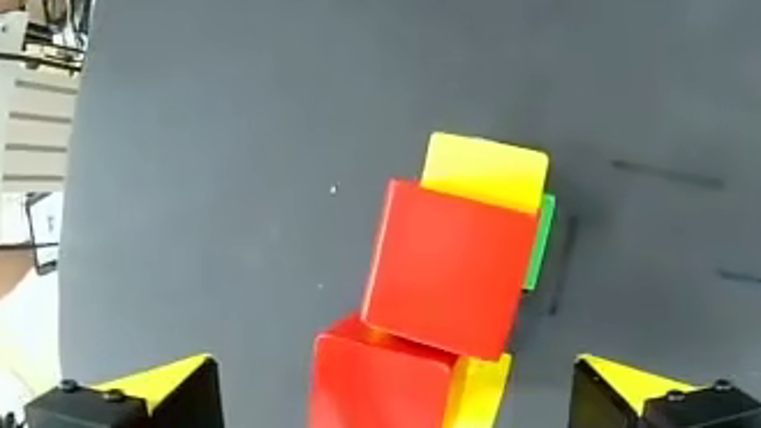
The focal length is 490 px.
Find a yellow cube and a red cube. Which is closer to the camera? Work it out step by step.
Yellow cube: pixel (486, 172), depth ≈ 11.9 cm
Red cube: pixel (452, 255), depth ≈ 9.2 cm
Compare the depths: 9.2 < 11.9
Closer: red cube
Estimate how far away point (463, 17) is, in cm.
20.9
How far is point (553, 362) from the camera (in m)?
0.199
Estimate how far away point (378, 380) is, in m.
0.094
